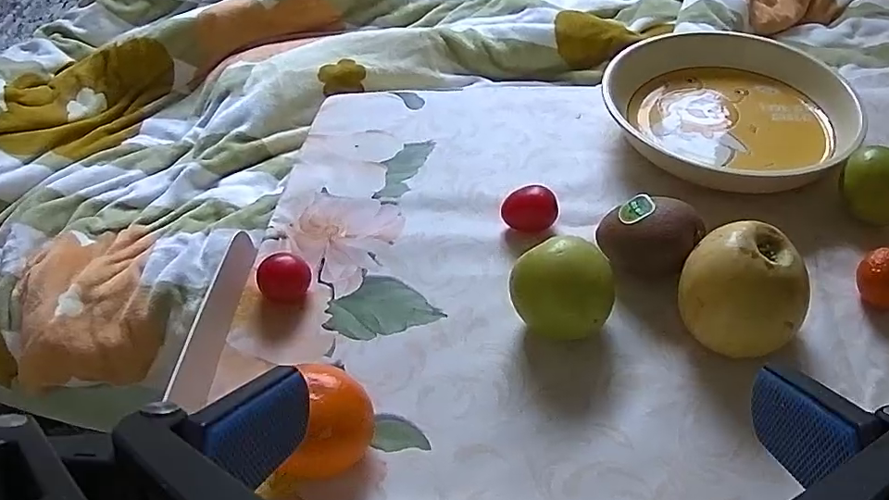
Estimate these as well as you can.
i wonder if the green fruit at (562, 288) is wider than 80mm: No
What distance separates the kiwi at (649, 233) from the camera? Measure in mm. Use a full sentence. By my estimate, the kiwi at (649, 233) is 373mm from the camera.
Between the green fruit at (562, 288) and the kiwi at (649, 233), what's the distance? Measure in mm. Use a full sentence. The vector from the green fruit at (562, 288) to the kiwi at (649, 233) has a length of 63mm.
